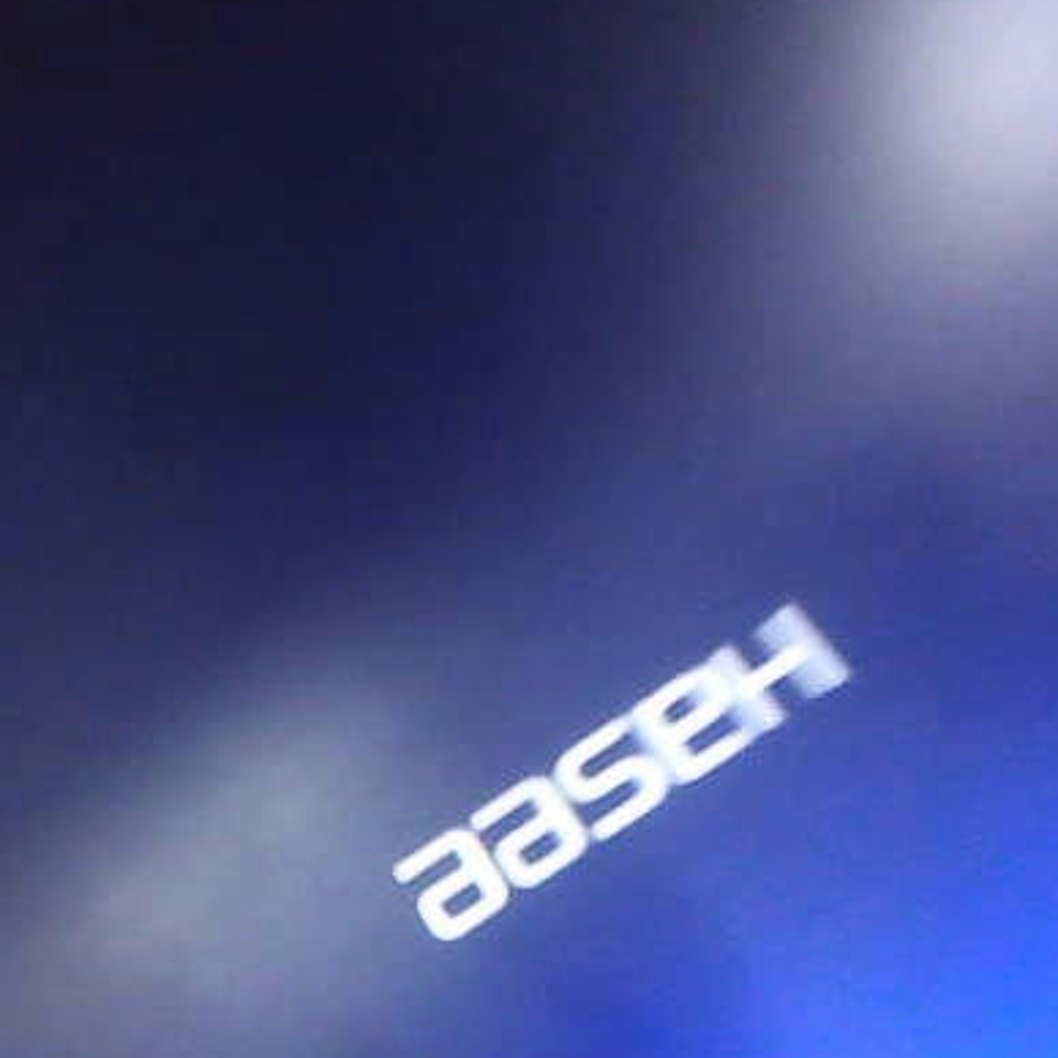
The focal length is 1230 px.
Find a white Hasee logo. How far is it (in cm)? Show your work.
Location: (718, 707)
Endpoints: (417, 907), (821, 638)
Span in pixels = √((821 − 417)² + (907 − 638)²) = 485 px
Physical span ≈ 6.4 cm
Distance from the camera = focal length × physical span ÷ span in pixels = 1230 × 6.4 ÷ 485 = 16.2 cm
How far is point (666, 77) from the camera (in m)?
0.170
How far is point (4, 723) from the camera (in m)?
0.174
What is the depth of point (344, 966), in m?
0.168
